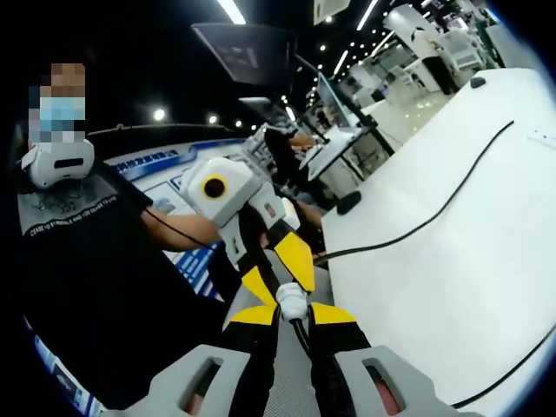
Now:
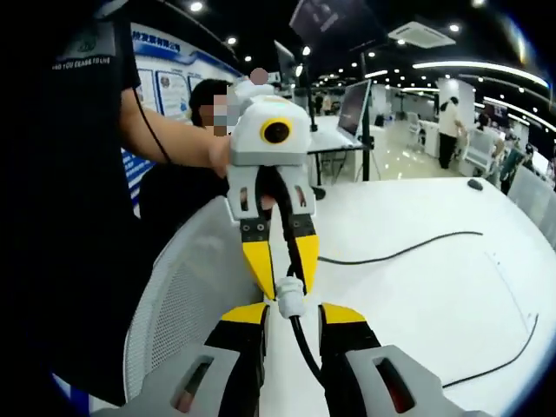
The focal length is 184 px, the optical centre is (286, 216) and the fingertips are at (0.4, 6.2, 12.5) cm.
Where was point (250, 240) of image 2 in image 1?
[246, 272]
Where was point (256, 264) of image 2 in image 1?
[254, 288]
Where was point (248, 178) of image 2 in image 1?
[233, 229]
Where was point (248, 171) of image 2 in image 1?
[232, 223]
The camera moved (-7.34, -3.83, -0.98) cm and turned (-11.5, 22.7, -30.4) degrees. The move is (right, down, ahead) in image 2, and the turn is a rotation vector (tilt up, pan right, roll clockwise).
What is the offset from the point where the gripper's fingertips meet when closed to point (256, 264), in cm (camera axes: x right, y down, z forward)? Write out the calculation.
Same point in image 1: (254, 288)
Lens distortion: small
Without the rotation = (254, 288) rotated by (11.5, -22.7, 30.4) degrees = (146, 209)
Disparity in x = 146 - 256 = -110 px
Pixels from centre = 146 - 286 = -140 px
Depth = (focal length × move right - pixels from centre × move ahead) / disparity = (184 × (-7.34) - (-140) × (-0.98)) / (-110) = (-1350.56 - 137.2) / (-110) = -1487.76 / (-110) = 13.5 cm
Right of the camera = (x - centre x) × depth / focal length = (256 - 286) × 13.5 / 184 = -2.2 cm
Down from the camera = (y - centre y) × depth / focal length = (264 - 216) × 13.5 / 184 = 3.5 cm
From the fingertips = (right, down, depth) - fingertips = (-2.2, 3.5, 13.5) - (0.4, 6.2, 12.5) = (-2.6, -2.7, 1.0) cm
If I closed now, would that point be between the fingertips? no
